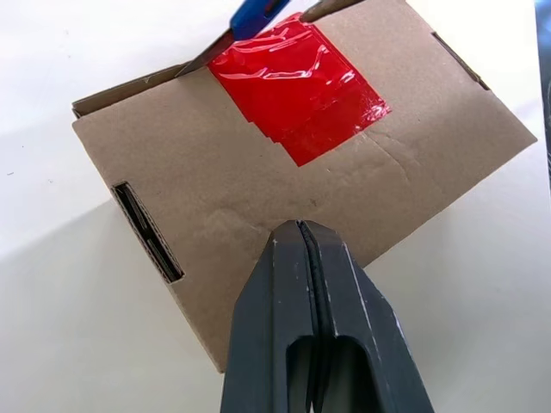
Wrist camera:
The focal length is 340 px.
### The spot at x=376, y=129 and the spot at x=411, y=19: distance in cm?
6.0 cm

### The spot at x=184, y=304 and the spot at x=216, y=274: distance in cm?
1.2 cm

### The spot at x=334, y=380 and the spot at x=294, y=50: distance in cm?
11.2 cm

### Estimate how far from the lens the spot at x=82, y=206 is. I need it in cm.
16.0 cm

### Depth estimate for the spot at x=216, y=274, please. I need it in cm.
9.4 cm

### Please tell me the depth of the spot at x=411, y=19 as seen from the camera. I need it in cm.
14.0 cm

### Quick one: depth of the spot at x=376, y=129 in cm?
11.8 cm

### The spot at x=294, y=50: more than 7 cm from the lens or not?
Yes

